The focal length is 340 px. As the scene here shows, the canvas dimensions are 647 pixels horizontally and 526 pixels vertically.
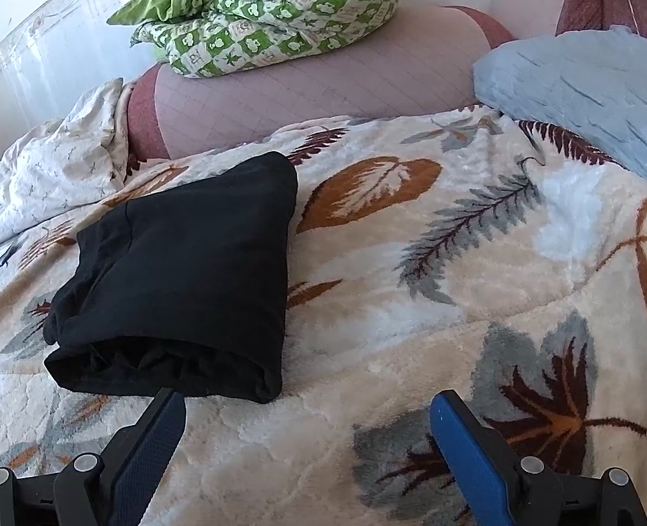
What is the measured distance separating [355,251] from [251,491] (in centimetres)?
17.1

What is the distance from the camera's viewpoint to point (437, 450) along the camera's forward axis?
0.403ft

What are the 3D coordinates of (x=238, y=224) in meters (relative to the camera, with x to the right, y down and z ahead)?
(-0.047, -0.022, 0.189)

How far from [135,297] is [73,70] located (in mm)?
1511

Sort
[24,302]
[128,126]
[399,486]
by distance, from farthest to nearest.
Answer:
[128,126] → [24,302] → [399,486]

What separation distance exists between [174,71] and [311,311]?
532mm

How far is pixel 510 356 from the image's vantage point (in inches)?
6.02

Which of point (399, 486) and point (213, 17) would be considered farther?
point (213, 17)

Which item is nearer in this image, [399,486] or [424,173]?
[399,486]

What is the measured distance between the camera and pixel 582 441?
0.348ft

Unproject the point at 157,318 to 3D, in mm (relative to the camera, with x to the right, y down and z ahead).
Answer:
(-74, 23, 138)

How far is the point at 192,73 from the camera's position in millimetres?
489

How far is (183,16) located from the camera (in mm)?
478

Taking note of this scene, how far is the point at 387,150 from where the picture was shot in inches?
15.38

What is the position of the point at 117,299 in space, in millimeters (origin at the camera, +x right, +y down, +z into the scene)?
(-113, 18, 163)

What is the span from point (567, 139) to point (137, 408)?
42.0 cm

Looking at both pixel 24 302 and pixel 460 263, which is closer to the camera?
pixel 460 263

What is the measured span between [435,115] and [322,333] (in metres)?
0.46

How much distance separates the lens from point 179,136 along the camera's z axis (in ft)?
1.81

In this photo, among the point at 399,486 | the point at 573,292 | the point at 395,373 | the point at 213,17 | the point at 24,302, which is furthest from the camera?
the point at 213,17

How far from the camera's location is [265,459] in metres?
0.13

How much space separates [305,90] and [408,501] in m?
0.57

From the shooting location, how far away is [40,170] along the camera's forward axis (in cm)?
45.3
